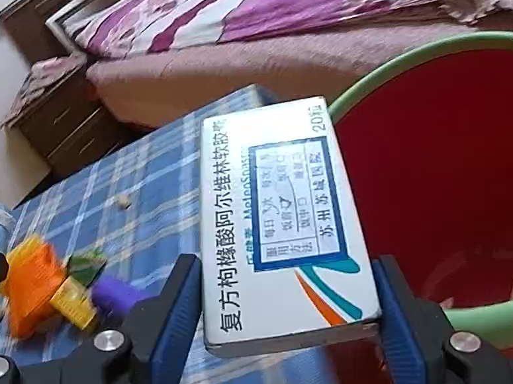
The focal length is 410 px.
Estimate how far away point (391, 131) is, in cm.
34.2
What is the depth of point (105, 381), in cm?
6.3
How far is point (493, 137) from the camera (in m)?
0.329
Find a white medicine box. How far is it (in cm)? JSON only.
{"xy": [283, 224], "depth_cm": 12.1}
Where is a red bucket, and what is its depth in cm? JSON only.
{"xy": [482, 179], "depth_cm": 36.9}
